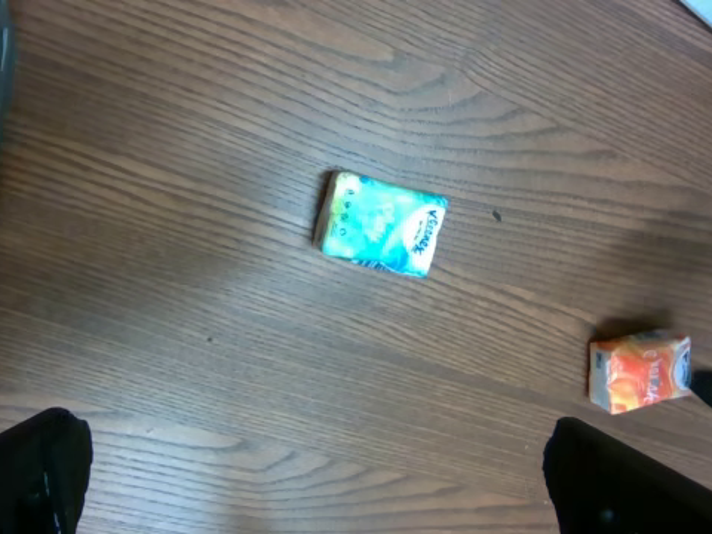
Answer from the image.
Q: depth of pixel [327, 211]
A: 299 millimeters from the camera.
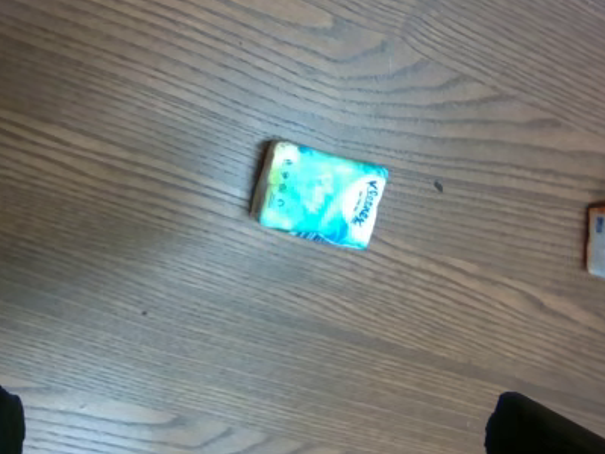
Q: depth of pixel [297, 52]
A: 314 millimeters from the camera.
